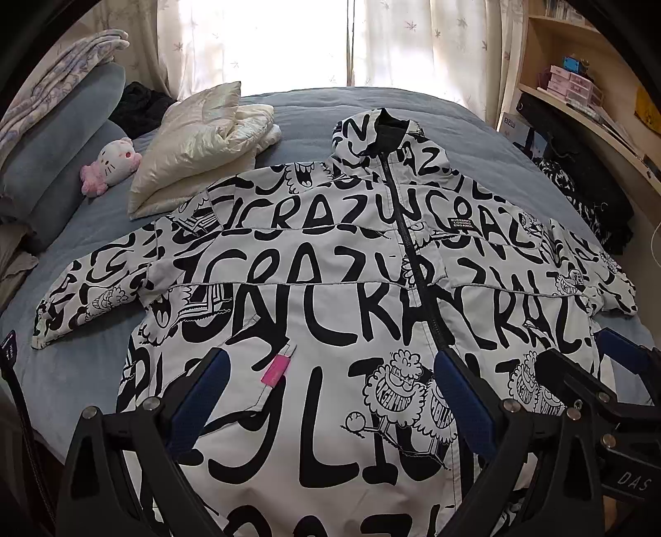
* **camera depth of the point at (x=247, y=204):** 38.8 centimetres.
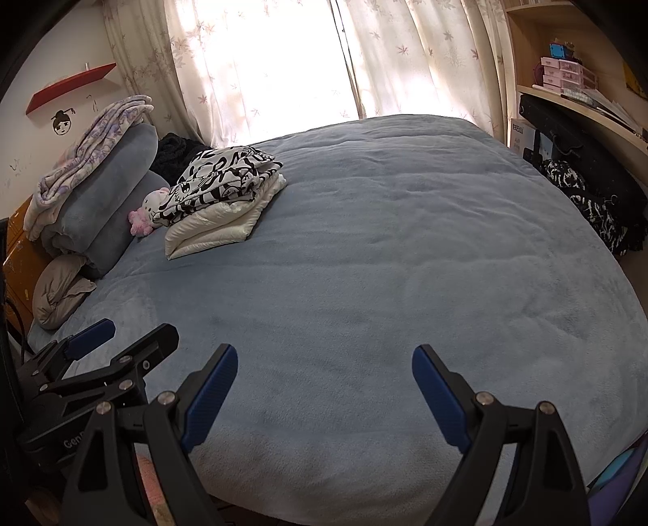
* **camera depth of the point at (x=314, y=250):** 44.7 centimetres.
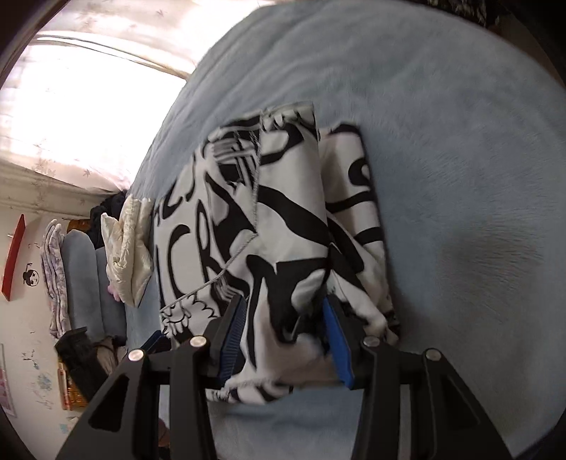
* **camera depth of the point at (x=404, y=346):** 11.7 centimetres.
